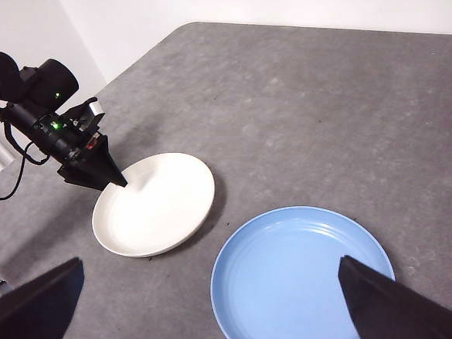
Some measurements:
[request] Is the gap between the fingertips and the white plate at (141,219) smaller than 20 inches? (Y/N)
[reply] Y
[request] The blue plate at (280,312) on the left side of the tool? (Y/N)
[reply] N
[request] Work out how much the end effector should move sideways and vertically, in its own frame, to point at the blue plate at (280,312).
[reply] To center the blue plate at (280,312) on the tool axis, the gripper moves 3.1 inches right and 8.0 inches down.
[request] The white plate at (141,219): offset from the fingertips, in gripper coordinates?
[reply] You'd move 4.3 inches left, 7.0 inches down and 15.1 inches forward.
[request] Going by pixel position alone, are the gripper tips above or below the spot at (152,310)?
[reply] In the picture, the gripper tips are above the spot at (152,310).
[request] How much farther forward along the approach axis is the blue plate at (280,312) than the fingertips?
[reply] 8.2 inches from the fingertips.
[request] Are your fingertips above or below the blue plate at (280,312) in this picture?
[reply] In the picture, the fingertips are above the blue plate at (280,312).
